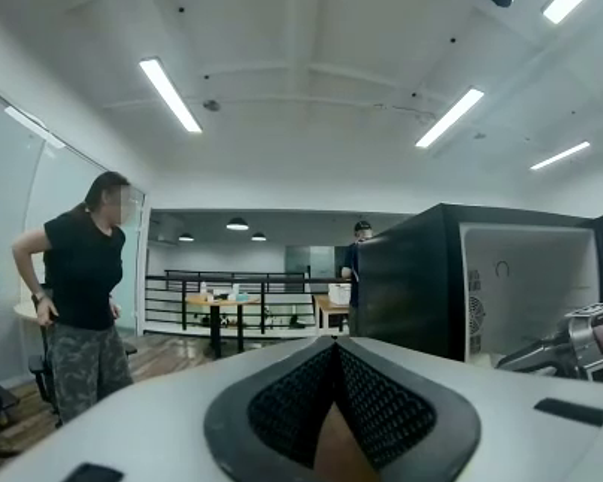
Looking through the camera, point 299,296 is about 4.3 metres away.
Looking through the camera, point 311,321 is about 4.2 metres away.
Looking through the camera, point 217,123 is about 3.6 metres away.
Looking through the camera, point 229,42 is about 2.1 metres away.
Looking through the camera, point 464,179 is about 3.7 metres away.
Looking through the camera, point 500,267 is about 0.4 metres away.
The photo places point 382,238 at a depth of 0.4 metres.
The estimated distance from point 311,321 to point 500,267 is 4.1 metres.
